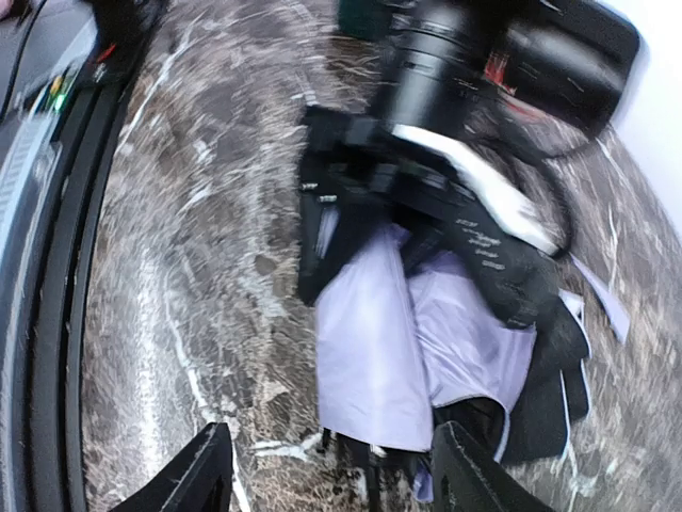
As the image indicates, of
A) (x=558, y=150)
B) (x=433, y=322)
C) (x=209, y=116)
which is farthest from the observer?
(x=558, y=150)

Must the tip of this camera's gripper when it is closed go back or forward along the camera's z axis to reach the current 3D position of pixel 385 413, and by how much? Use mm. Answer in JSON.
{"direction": "forward", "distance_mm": 62}

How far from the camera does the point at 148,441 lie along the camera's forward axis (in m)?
0.179

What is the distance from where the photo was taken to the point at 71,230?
233 millimetres

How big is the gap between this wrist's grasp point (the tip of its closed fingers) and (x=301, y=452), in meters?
0.118

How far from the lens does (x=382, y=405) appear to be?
0.157 m

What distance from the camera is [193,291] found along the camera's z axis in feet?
0.753

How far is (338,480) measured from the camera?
0.187 m

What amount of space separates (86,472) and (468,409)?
23.1cm

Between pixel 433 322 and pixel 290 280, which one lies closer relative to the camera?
pixel 433 322

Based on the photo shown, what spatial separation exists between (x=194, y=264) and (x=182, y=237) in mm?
24

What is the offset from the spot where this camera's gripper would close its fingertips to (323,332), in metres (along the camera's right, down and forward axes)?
(-0.004, -0.013, 0.091)

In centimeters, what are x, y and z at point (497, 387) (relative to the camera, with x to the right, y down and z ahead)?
(9.4, 7.4, 18.3)

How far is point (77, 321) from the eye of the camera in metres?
0.203

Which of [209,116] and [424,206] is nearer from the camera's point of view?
[424,206]

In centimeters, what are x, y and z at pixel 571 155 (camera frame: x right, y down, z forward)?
(31.1, -13.1, 38.9)

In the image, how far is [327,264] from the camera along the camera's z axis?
0.597 feet

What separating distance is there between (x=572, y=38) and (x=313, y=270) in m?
0.175

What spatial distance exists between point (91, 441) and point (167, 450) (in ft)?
0.168

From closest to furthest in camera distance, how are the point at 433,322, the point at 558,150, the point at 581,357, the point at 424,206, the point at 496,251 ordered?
the point at 496,251 → the point at 424,206 → the point at 433,322 → the point at 581,357 → the point at 558,150

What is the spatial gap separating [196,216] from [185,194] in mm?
23

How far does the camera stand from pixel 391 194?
0.530 ft

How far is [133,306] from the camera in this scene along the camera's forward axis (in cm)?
21.7

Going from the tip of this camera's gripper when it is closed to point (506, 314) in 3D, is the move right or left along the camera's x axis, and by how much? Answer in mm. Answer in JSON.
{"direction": "right", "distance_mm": 59}

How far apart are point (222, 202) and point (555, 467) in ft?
1.061

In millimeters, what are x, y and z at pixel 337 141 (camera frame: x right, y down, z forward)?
(3, -54, 165)

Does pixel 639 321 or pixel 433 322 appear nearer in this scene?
pixel 433 322
